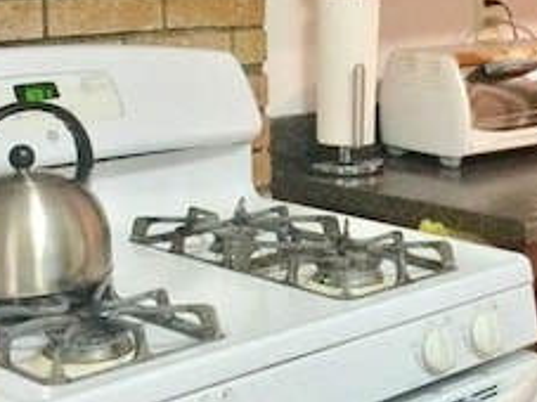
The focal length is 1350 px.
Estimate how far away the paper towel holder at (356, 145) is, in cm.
238.9
